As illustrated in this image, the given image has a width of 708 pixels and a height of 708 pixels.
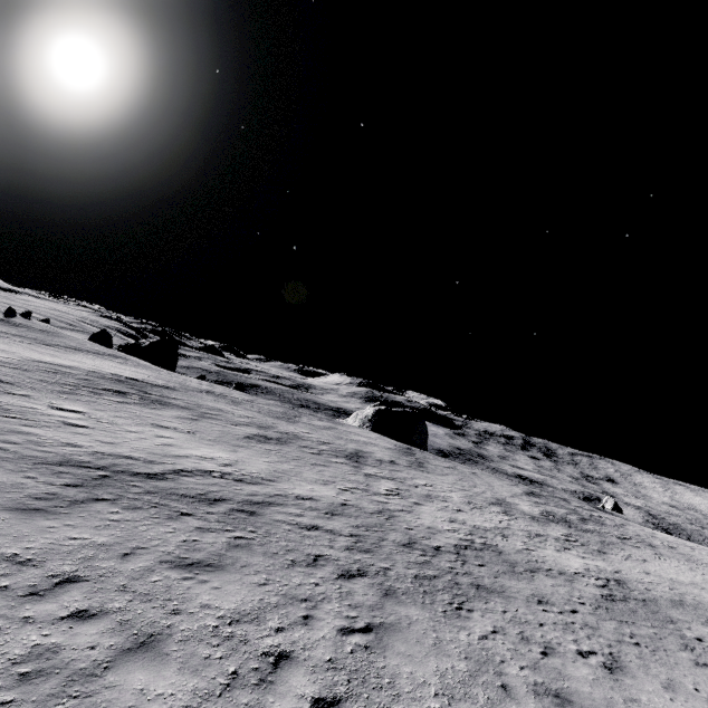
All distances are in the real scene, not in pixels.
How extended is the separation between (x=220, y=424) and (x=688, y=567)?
31.7 meters

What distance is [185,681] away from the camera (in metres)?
5.16

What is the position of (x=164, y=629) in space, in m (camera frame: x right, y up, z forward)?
(-3.20, -4.69, 6.00)

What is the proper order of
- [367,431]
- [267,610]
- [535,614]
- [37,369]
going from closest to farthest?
[267,610]
[535,614]
[37,369]
[367,431]

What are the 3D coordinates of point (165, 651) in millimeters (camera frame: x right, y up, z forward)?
(-2953, -4699, 5570)

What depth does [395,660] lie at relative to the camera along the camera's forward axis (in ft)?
22.6

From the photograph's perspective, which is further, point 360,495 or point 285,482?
point 360,495

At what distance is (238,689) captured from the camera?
5.28m

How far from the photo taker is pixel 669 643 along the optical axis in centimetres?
1126

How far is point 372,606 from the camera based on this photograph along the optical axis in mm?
8499

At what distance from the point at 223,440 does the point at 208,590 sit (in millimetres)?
15448

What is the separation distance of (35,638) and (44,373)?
2746 cm

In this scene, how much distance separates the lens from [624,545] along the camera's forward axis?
77.3ft

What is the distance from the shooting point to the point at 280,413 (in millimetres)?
42681

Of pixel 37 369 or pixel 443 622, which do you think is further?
pixel 37 369

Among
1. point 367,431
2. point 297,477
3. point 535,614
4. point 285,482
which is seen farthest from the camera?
point 367,431

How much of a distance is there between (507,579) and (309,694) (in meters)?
9.85

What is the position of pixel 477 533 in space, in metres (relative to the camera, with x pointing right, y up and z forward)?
(6.06, -8.90, 17.52)

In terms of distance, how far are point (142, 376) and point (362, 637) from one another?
131 feet

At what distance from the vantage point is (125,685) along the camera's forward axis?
191 inches

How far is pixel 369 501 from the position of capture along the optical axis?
1759cm

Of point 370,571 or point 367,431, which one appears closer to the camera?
point 370,571

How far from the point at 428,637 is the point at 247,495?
26.6ft
